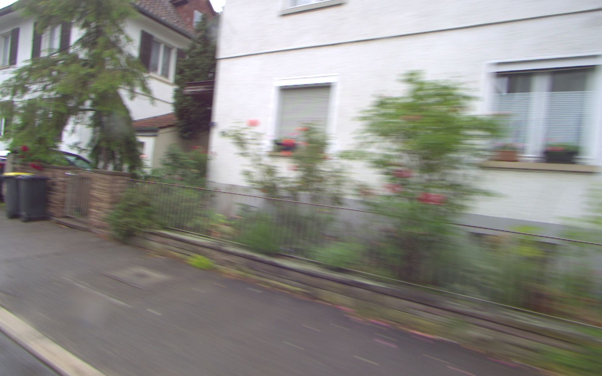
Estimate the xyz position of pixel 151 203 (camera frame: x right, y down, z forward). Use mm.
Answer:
(-2624, 264, 6216)

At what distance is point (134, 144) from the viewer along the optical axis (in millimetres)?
9357

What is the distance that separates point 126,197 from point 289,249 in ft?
10.6

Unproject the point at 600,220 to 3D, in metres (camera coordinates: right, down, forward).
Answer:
(4.34, 0.46, 5.28)

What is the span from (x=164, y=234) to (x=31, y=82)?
620cm

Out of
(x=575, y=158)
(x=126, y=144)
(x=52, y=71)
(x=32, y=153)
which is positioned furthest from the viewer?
(x=126, y=144)

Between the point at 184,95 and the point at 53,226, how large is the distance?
490 cm

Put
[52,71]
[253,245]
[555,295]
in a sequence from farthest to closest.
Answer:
[52,71] → [253,245] → [555,295]

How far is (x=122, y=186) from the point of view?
661 centimetres

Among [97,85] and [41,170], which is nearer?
[97,85]

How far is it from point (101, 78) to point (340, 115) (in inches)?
195

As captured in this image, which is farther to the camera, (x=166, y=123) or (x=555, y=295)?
(x=166, y=123)

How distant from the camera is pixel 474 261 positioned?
4.24 metres

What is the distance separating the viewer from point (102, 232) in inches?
258

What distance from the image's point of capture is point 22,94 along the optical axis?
8.27 m

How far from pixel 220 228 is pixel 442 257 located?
3.37 m

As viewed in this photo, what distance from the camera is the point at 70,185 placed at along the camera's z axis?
7484mm

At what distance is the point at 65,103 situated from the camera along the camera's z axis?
29.6 feet

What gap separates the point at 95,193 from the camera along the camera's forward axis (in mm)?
6691

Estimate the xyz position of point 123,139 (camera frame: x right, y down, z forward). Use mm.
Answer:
(-4432, -1165, 8879)

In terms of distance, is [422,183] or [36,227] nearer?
[422,183]

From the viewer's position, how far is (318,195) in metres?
5.82

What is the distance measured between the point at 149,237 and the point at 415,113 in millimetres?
4478
